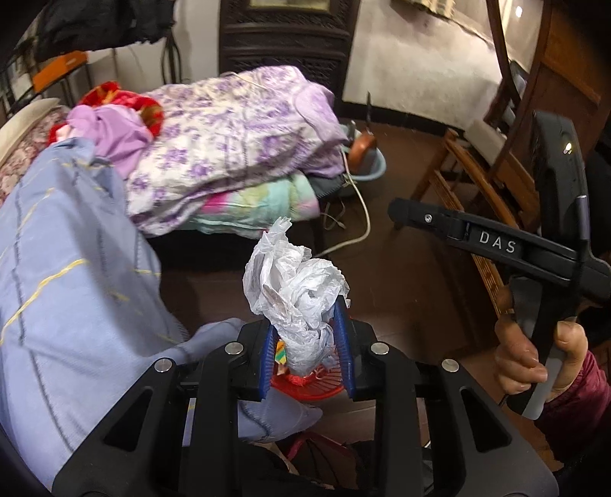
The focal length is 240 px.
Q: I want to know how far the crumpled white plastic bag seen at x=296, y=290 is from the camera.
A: approximately 10.8 centimeters
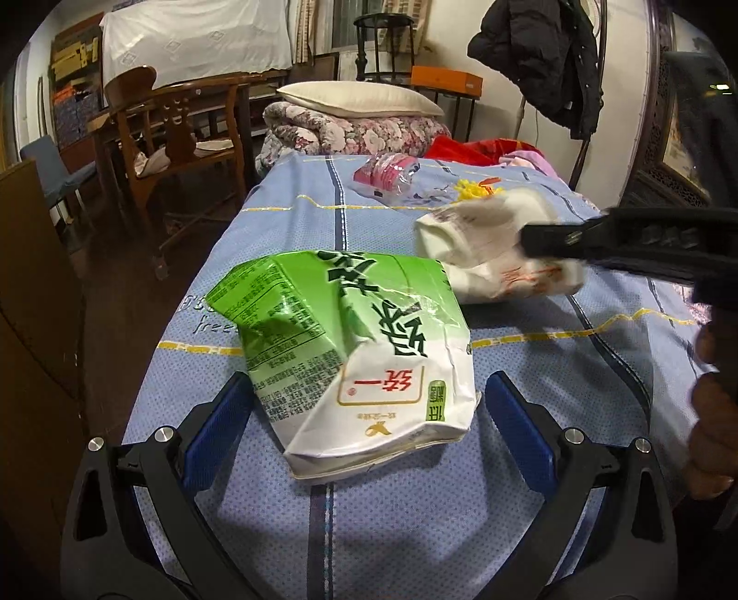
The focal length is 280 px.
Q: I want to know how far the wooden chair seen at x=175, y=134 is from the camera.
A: approximately 61.9 centimeters
